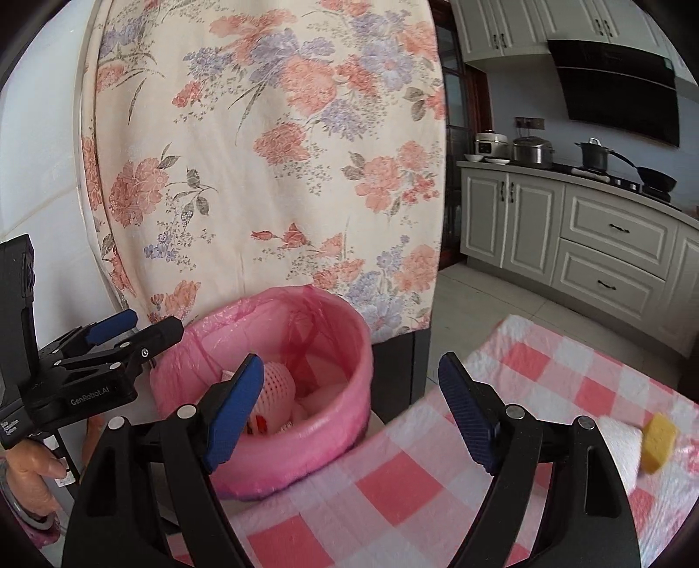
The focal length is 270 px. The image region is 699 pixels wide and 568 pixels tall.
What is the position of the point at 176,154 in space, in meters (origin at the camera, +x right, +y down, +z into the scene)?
(-0.250, -0.192, 0.290)

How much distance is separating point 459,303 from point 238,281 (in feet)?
4.614

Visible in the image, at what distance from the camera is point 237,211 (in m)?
0.379

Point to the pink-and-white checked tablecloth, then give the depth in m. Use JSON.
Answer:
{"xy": [393, 490], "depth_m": 0.182}

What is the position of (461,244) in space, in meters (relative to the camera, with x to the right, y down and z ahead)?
(0.824, -0.333, 1.890)

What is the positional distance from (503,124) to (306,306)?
2289 mm

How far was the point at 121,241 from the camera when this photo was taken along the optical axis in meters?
0.286

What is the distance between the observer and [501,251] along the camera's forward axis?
5.230ft

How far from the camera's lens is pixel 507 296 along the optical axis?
152.0 centimetres

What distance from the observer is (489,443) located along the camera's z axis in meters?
0.063

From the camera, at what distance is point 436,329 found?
53.59 inches

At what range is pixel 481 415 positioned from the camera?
0.233 feet

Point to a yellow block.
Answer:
[660,444]

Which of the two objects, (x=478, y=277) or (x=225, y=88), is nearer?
(x=225, y=88)

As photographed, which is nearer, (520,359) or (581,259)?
(520,359)

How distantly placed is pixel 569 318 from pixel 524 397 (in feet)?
4.798

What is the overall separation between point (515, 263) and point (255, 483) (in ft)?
5.953

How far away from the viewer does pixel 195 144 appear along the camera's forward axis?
0.303 metres

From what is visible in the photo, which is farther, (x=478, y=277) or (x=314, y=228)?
(x=478, y=277)
